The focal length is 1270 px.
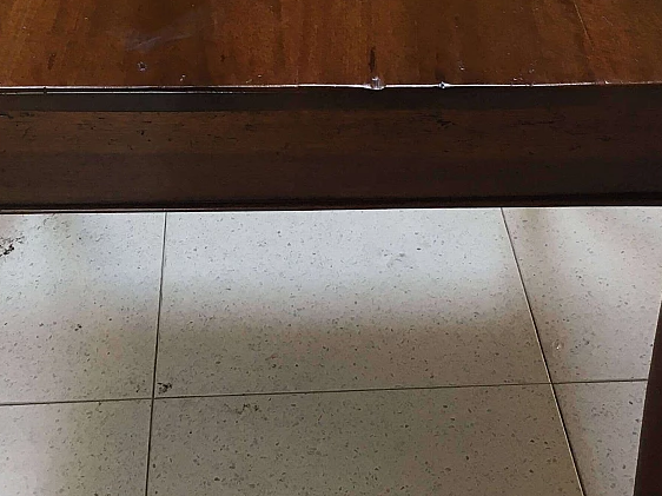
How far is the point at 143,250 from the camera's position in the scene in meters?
1.84

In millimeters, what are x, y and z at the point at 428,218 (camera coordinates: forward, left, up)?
(1902, -145, 45)

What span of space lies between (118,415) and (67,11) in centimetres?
66

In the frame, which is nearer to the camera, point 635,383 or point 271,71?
point 271,71

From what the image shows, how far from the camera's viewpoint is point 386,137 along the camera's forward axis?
103 centimetres

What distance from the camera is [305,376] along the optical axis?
1631mm

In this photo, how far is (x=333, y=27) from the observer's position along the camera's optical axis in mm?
1038

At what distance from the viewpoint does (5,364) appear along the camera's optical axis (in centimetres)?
164

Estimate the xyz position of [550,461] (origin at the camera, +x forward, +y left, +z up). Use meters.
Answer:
(1.52, -0.26, -0.25)

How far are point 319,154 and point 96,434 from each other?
0.65m

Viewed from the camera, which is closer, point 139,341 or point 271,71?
point 271,71

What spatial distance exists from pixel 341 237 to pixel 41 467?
0.57m

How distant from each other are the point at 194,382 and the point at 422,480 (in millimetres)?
319

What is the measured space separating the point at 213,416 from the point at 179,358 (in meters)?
0.12

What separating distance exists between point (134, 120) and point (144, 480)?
2.02 feet

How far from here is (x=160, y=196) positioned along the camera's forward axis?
1062 mm

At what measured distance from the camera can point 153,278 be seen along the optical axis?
70.4 inches

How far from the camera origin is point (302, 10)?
1.06 metres

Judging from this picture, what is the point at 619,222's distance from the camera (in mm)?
1890

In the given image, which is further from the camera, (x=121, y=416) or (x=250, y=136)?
(x=121, y=416)

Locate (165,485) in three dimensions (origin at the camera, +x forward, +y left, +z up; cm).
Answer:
(149, 19, -27)
